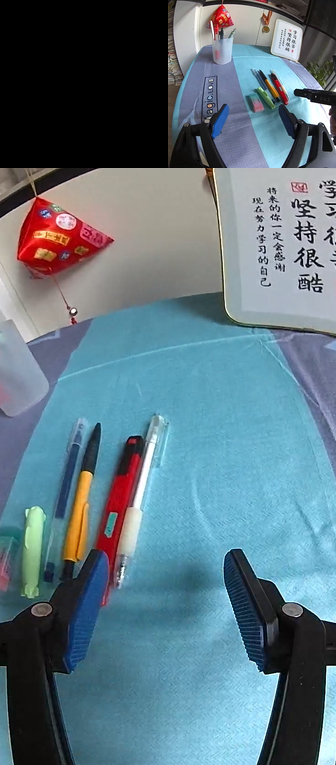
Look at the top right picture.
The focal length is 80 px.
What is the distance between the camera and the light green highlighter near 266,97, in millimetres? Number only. 185
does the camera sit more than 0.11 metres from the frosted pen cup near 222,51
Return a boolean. True
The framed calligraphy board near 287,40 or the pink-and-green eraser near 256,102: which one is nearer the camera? pink-and-green eraser
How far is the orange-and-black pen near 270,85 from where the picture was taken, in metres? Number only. 0.222
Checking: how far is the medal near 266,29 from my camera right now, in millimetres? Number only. 572
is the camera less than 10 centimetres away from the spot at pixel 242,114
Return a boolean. False
